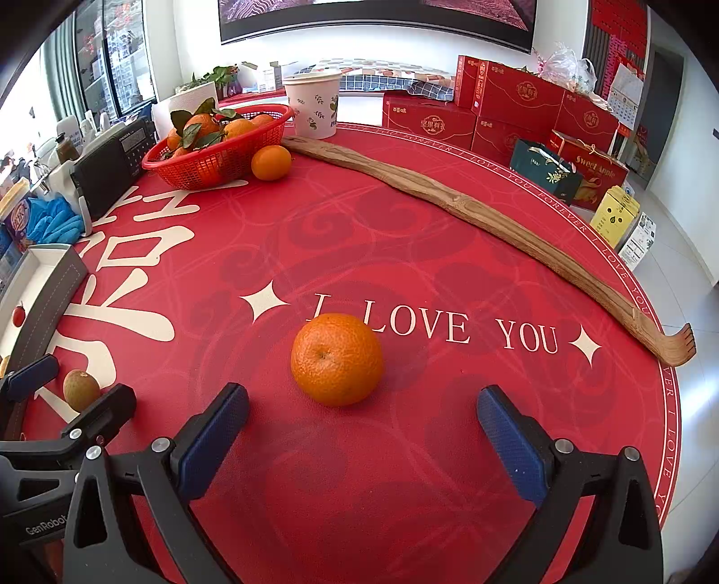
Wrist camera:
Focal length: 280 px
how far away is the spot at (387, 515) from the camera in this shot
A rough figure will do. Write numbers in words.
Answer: Eighty-three millimetres.
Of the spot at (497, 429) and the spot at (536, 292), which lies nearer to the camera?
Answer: The spot at (497, 429).
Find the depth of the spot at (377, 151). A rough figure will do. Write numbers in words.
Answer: Two hundred fifty-eight millimetres.
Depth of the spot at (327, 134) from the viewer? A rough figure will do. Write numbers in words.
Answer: Two hundred eighty-four millimetres.
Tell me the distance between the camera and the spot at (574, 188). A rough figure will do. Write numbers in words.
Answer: Seven hundred seventy-three millimetres.
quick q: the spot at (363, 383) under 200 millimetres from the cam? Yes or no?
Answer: Yes.
